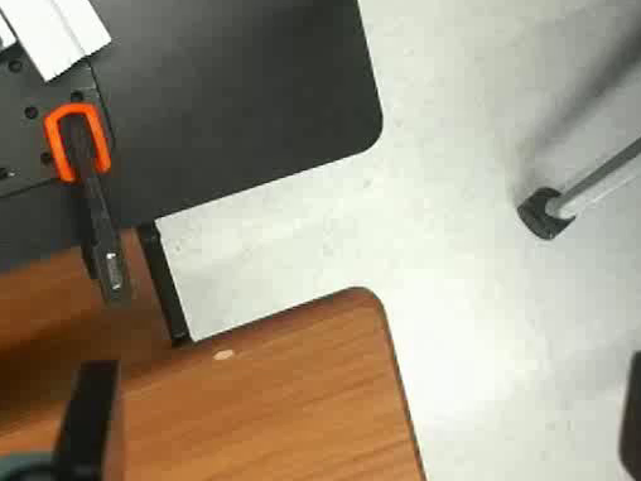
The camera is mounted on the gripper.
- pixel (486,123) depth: 1.34 meters.
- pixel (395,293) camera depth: 1.35 meters.
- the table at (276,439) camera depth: 0.52 meters.
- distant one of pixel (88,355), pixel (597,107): Pixel (597,107).
